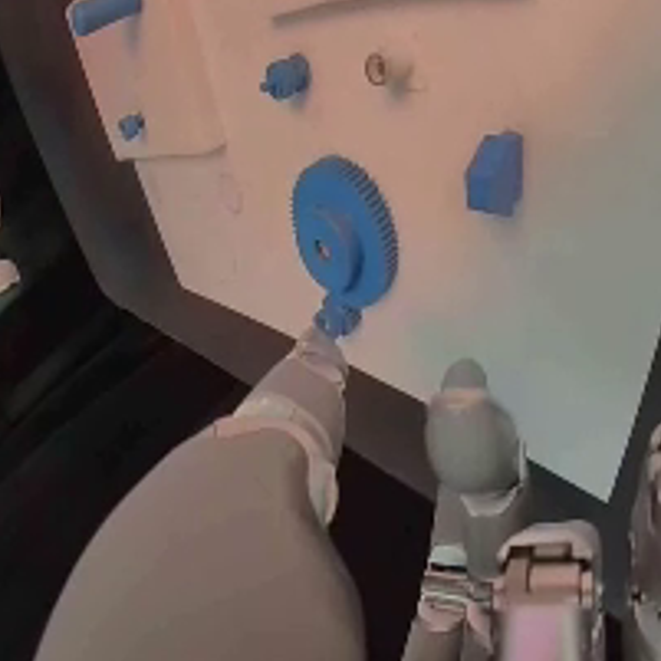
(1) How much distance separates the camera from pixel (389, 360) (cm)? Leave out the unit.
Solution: 25.1
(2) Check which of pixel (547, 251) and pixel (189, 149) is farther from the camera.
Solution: pixel (189, 149)
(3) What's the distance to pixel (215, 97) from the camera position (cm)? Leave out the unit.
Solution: 24.9
